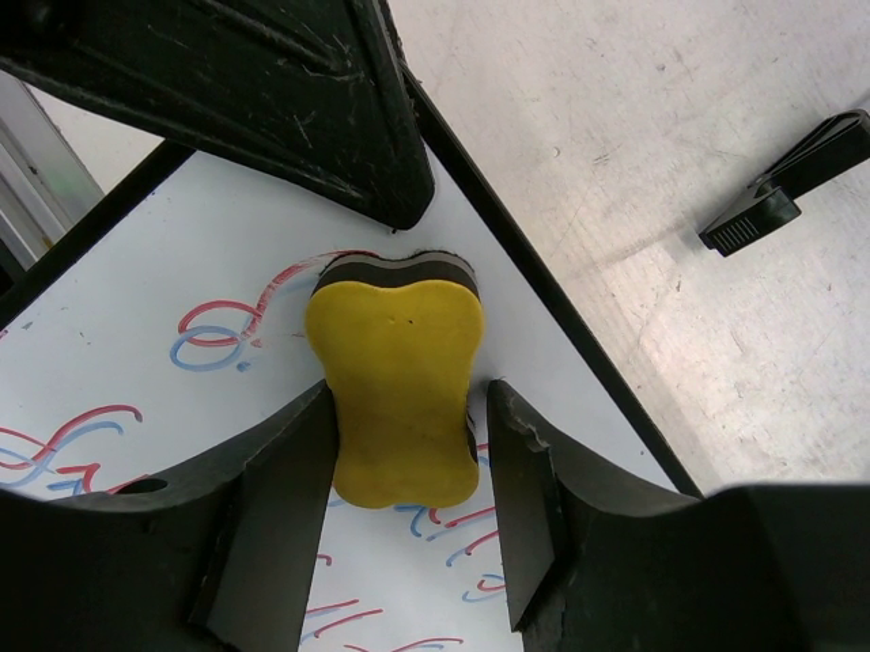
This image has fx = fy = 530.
Hey, is the hand aimed at the yellow eraser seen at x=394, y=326 to within about 0.6 in?
Answer:
No.
From the tips of the fingers, how far is it to the whiteboard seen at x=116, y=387? Round it.
Answer:
About 3 in.
